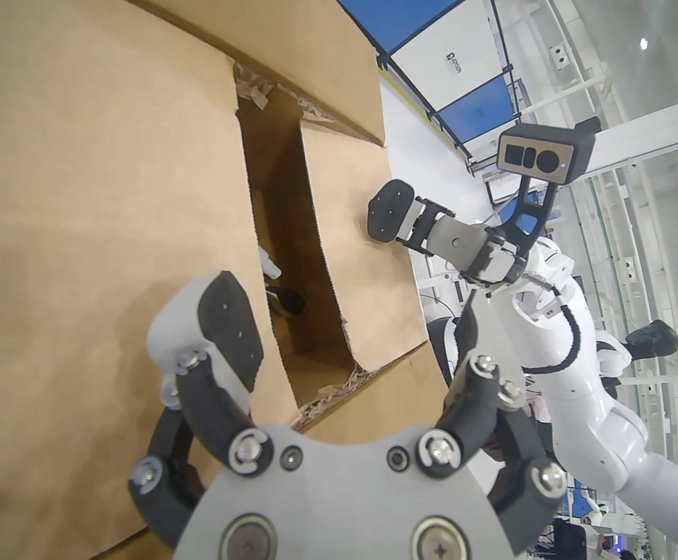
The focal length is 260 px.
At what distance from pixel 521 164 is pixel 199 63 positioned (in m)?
0.25

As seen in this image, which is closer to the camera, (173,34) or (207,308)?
(207,308)

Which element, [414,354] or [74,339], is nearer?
[74,339]

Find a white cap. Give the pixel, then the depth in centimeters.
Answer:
[271,268], 31.4 centimeters

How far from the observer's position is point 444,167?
3828 millimetres

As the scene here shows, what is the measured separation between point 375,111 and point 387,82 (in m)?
3.12

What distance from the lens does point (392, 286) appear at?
0.847 ft

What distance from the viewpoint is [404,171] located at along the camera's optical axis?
2612 millimetres

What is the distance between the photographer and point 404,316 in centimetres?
25.9

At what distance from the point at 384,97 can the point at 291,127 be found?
2.93 metres

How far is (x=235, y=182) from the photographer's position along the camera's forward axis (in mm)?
141

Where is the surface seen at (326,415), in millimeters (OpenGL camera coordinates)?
(-11, -83, -154)

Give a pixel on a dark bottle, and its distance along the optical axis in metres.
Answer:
[285, 302], 0.327 metres

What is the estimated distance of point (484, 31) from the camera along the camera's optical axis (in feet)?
8.03

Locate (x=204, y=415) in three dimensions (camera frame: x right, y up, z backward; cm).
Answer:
(-3.7, -3.6, -6.5)

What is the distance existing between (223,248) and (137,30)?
0.11 metres

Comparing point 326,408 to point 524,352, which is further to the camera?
point 524,352

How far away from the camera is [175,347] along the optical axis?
0.07 m

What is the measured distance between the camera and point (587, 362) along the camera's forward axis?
32.5 centimetres
